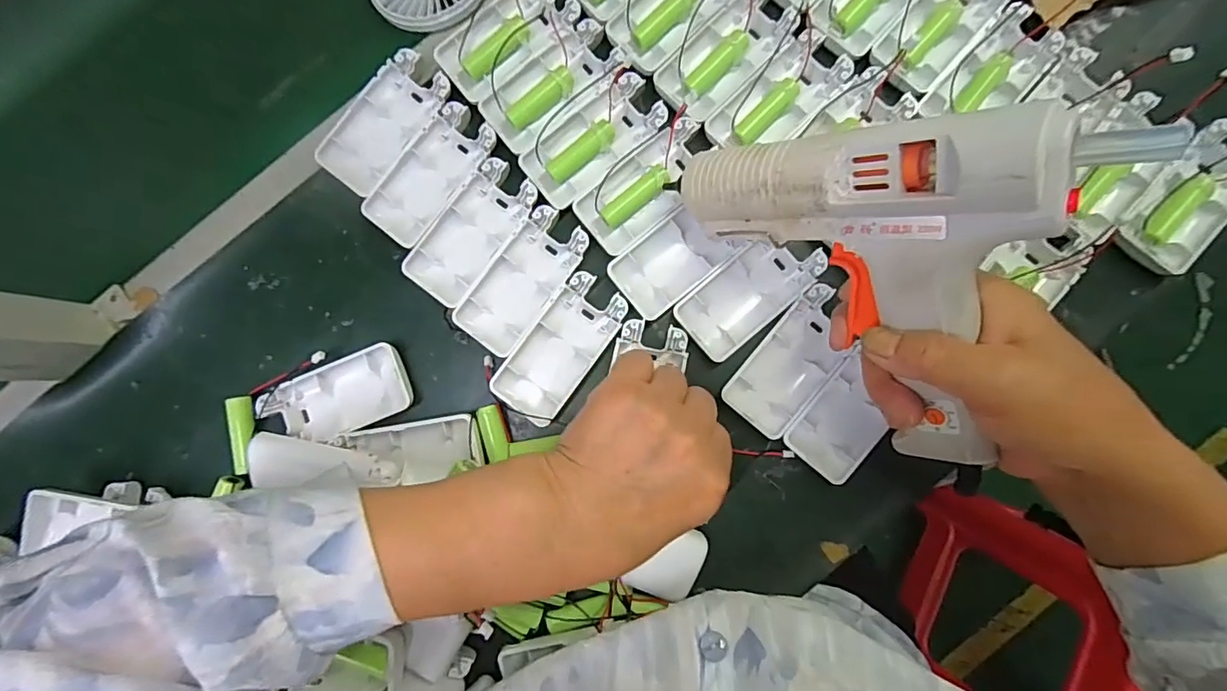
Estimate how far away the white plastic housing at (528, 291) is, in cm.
33.7
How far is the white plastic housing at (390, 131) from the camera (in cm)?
35.0
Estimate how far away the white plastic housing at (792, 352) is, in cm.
32.8
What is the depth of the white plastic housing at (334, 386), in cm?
34.1
